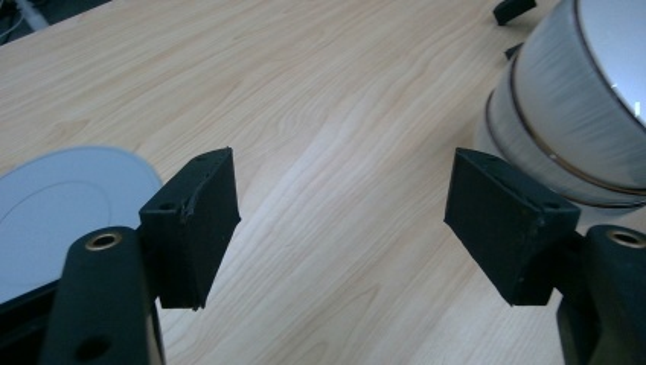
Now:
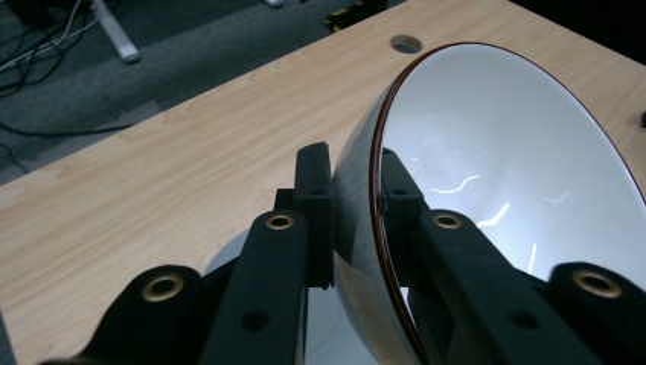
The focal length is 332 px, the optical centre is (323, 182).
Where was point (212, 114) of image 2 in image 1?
[24, 57]
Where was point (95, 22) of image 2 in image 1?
[22, 22]
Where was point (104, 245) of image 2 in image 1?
out of view
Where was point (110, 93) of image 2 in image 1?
hidden
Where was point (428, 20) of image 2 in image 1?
out of view
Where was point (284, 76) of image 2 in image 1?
[117, 15]
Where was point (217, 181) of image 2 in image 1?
[9, 120]
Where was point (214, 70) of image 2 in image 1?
hidden
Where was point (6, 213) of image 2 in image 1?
out of view
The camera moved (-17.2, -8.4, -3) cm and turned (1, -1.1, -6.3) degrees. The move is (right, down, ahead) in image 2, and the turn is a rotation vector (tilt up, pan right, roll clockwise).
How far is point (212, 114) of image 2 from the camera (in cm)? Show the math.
Match in image 1: (24, 57)
Lens distortion: small
Without the rotation = (24, 57) rotated by (-1, 1.1, 6.3) degrees = (52, 35)
Disparity in x = 52 − 212 = -160 px
Pixels from centre = 52 − 323 = -271 px
Depth = (focal length × move right − pixels from centre × move ahead) ÷ disparity = (332 × (-17.2) − (-271) × (-3)) ÷ (-160) = (-5710.4 − 813) ÷ (-160) = -6523.4 ÷ (-160) = 40.8 cm
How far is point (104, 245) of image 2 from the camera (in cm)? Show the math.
Match in image 1: out of view, so can't triangulate
Depth ≈ 30.5 cm
